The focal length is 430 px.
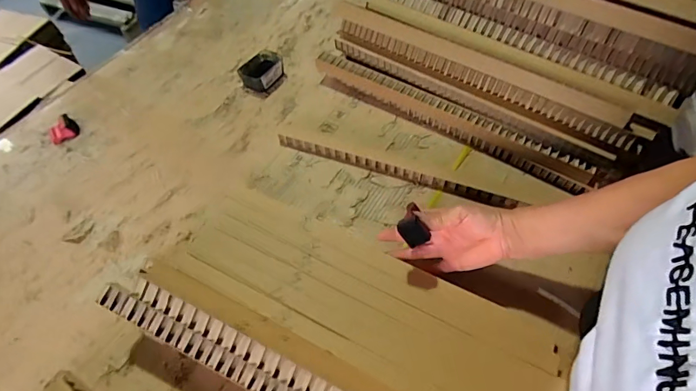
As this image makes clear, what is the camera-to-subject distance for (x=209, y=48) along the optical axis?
33.76 inches

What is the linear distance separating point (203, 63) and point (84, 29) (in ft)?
4.32

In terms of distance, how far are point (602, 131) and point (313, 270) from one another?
0.45 meters

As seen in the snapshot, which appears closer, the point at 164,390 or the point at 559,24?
the point at 164,390

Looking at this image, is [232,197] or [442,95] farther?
[442,95]

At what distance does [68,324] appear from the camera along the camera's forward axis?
57.3 cm

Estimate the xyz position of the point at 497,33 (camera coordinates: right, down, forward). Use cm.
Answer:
(23.8, -25.7, 67.6)

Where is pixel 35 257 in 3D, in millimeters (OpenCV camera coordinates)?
(-458, 92, 626)

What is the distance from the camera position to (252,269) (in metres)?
0.58

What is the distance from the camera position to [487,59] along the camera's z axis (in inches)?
25.97

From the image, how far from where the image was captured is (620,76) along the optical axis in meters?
0.61

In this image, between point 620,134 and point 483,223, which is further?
point 620,134

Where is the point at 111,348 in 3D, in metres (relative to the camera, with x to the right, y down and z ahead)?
(-0.307, 0.198, 0.553)

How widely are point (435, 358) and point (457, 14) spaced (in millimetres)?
530

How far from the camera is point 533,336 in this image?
21.08 inches

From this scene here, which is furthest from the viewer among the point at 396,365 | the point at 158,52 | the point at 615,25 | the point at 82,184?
the point at 158,52

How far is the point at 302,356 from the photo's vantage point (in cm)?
51.5

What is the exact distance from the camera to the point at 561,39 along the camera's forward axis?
0.64m

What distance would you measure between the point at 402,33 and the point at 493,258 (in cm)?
39.3

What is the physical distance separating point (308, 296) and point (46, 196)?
464mm

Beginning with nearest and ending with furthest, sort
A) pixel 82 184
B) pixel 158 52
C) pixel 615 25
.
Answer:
pixel 615 25, pixel 82 184, pixel 158 52

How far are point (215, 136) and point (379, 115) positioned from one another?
288 mm

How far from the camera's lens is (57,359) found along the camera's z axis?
1.786 feet
